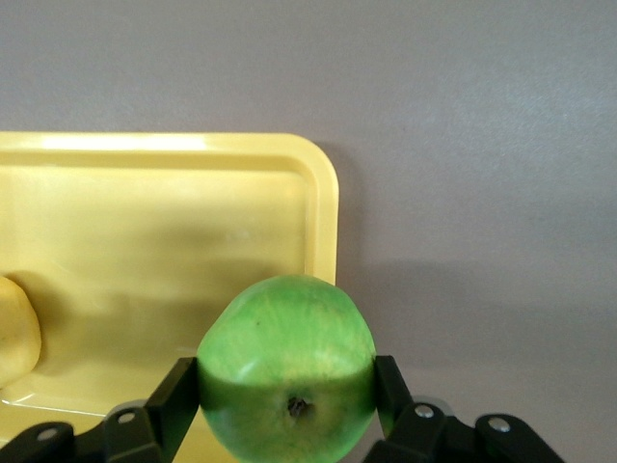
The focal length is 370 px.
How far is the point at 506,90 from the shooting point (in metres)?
0.24

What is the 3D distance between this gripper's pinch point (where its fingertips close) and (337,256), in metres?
0.12

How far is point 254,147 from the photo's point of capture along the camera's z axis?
0.785ft

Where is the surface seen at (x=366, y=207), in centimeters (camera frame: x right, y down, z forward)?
(3.9, -1.8, 26.3)

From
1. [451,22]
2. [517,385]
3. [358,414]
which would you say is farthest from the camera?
[517,385]

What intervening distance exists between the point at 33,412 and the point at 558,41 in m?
0.50

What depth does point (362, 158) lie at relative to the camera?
0.848ft

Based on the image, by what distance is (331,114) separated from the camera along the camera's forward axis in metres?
0.26

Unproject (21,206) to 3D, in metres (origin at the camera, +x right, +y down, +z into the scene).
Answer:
(-0.236, -0.021, 0.301)

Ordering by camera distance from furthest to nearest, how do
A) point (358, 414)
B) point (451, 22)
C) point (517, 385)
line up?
1. point (517, 385)
2. point (451, 22)
3. point (358, 414)

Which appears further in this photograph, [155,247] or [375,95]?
[155,247]

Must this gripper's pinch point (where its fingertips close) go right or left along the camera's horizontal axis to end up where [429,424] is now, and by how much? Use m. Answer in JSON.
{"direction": "right", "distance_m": 0.044}

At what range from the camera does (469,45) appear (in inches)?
9.36

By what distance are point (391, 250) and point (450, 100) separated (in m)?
0.11

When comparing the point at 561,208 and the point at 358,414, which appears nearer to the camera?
the point at 358,414

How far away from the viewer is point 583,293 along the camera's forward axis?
250mm

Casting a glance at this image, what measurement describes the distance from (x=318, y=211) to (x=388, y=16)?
0.14m

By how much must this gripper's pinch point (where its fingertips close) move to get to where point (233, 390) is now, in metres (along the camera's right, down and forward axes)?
(-0.016, -0.005, -0.034)

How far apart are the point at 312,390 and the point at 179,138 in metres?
0.19

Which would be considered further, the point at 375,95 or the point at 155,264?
the point at 155,264

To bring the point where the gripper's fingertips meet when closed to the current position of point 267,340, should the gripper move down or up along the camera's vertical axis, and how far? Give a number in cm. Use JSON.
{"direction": "up", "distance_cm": 2.2}

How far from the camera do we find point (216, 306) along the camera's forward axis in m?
0.29

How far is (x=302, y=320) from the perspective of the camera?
0.14 m

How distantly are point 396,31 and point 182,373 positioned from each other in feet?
0.78

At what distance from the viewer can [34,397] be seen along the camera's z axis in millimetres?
333

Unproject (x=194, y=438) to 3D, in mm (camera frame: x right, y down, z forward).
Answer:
(-96, 170, 306)

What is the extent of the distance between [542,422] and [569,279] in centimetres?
10.7
